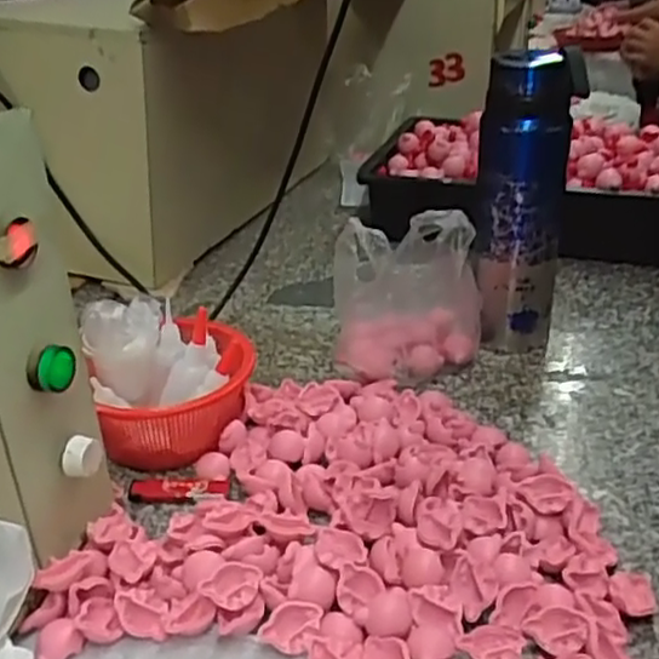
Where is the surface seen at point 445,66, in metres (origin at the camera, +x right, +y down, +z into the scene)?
(0.186, -0.425, 1.294)

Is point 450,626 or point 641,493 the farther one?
point 641,493

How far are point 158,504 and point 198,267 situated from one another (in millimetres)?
454

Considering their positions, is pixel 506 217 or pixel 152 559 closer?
pixel 152 559

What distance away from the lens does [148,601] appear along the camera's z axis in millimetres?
493

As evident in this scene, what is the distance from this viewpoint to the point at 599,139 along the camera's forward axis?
1.05 metres

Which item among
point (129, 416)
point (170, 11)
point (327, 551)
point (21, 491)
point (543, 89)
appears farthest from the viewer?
point (170, 11)

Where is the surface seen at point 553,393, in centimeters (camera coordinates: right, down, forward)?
(19.9, 5.7, 71.8)

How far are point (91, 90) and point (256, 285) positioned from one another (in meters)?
0.28

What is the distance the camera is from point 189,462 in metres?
0.63

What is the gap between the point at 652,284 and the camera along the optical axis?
91.5cm

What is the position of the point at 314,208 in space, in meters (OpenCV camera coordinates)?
(-0.022, -0.178, 1.181)

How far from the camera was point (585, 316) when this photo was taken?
2.776 ft

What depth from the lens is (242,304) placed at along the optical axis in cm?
90.2

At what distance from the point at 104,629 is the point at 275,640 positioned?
103mm

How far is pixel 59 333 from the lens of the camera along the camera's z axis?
0.48 metres

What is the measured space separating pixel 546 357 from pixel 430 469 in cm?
25.3

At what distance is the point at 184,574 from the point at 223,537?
3.7 centimetres

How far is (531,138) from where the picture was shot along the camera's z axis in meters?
0.69

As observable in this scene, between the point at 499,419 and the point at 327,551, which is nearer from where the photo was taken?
the point at 327,551

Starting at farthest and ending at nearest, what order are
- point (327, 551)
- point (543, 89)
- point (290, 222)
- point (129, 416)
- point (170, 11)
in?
point (290, 222)
point (170, 11)
point (543, 89)
point (129, 416)
point (327, 551)

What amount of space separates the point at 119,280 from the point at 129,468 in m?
0.35

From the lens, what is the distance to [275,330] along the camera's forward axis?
841mm
